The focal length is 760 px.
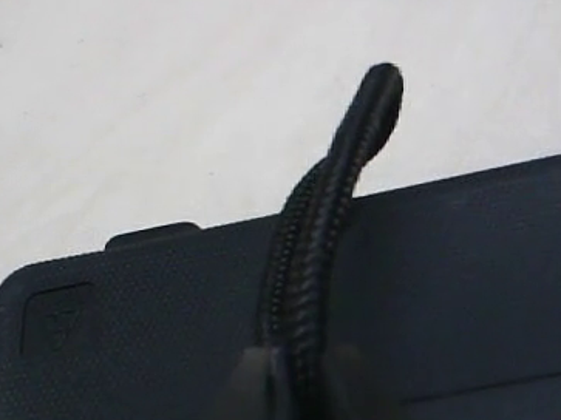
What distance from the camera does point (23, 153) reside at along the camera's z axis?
32.6cm

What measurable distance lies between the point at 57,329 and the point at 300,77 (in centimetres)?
16.3

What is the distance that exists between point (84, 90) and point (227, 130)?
0.240 ft

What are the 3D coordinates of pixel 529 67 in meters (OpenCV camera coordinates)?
(0.100, -0.057, 0.307)

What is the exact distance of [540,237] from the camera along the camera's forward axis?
191 millimetres

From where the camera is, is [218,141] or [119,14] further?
[119,14]

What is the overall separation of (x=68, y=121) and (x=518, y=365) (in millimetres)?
231

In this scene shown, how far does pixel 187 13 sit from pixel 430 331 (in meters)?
0.232

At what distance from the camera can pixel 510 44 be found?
0.315 m

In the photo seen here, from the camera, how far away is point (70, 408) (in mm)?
195

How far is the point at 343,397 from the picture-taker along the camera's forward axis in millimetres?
95

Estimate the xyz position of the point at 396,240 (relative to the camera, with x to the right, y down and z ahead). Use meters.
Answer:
(0.031, 0.008, 0.199)

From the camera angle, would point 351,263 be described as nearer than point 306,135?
Yes

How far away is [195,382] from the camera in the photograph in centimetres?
19.0

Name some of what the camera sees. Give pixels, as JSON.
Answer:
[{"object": "black cord", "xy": [326, 201]}]

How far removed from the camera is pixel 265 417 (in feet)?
0.299

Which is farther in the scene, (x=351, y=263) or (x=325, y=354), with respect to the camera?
(x=351, y=263)

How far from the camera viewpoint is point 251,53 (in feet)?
1.118
